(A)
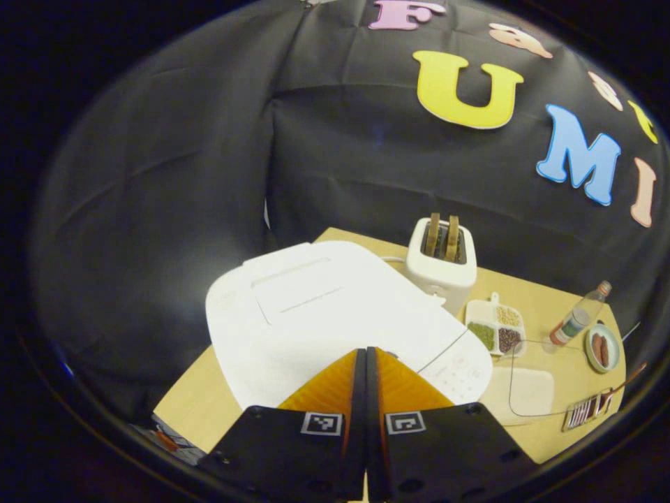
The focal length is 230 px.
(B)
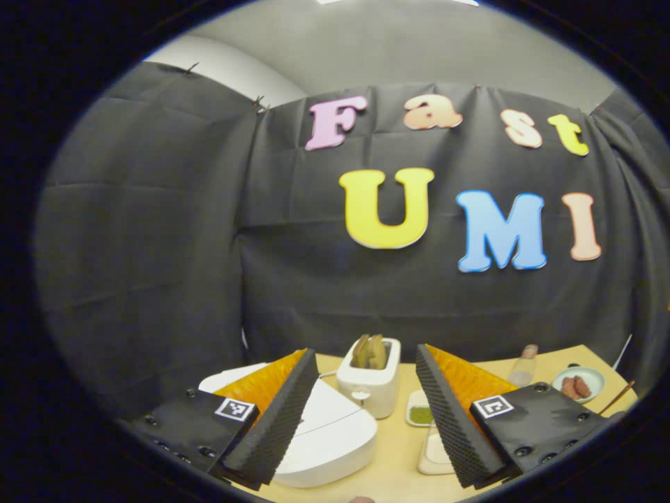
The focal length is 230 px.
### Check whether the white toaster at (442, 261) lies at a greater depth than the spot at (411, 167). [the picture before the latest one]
nope

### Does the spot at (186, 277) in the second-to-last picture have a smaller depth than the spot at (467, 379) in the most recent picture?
nope

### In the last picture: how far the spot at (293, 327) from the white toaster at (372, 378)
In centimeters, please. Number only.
65.9

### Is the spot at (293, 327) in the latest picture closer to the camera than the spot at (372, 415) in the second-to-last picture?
nope

